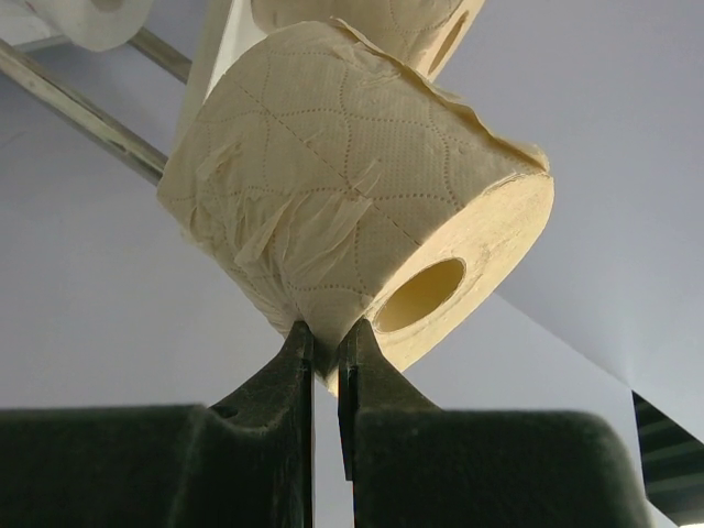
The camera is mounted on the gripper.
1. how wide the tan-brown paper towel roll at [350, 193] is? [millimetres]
93 millimetres.
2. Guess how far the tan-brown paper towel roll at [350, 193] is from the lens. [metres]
0.119 metres.
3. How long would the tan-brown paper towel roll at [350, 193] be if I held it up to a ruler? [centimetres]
13.5 centimetres.
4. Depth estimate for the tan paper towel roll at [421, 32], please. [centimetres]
20.9 centimetres.
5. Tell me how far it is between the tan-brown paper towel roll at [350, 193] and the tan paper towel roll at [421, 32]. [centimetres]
13.4 centimetres.
